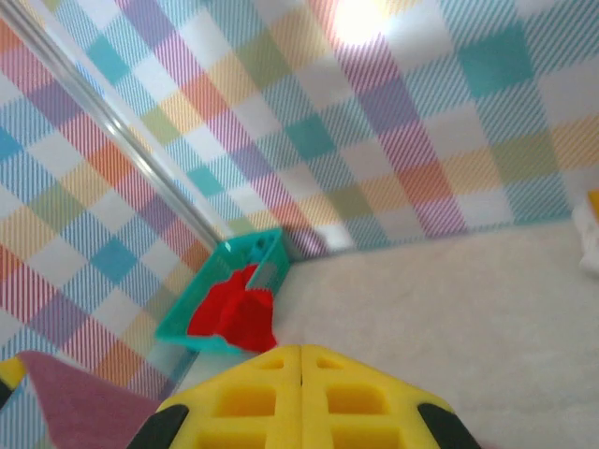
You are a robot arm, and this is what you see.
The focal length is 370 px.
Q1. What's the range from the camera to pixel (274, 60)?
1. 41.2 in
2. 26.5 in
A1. 2

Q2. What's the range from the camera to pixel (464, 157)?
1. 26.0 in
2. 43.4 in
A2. 1

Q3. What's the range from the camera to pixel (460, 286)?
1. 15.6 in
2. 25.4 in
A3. 2

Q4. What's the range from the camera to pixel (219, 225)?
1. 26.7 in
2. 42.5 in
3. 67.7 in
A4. 2

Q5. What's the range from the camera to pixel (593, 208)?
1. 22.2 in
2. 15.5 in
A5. 1

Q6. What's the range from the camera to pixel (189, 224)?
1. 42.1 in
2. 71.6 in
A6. 1

